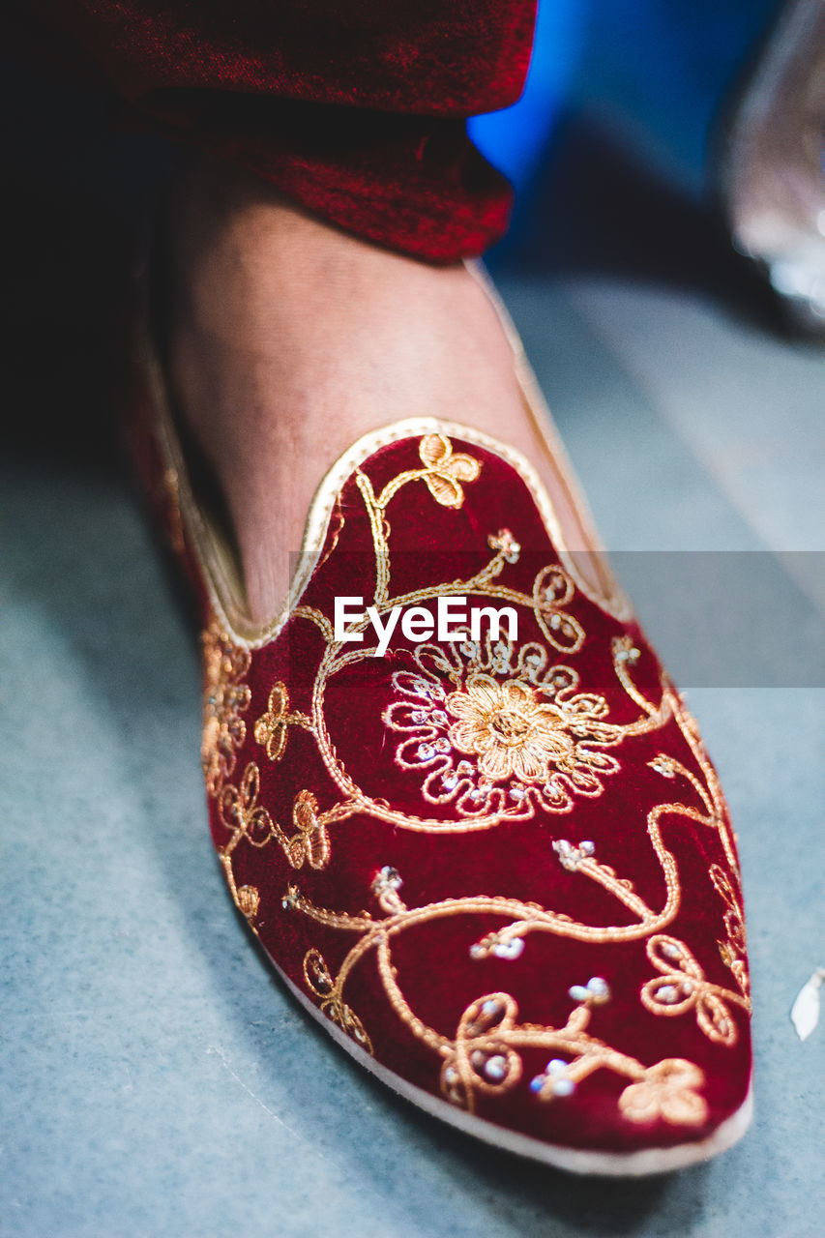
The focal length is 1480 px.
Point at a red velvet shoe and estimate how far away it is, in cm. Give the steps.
Position in the image: (475, 812)
Edge pixels: (153, 367), (661, 1165)
Span in the image = √((661 - 153)² + (1165 - 367)²) = 946 px
Actual span ≈ 18.5 cm
Distance from the camera = focal length · actual span / span in the image = 1480 · 18.5 / 946 = 28.9 cm
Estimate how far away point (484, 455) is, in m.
0.33
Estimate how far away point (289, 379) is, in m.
0.34
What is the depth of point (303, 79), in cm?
31.6
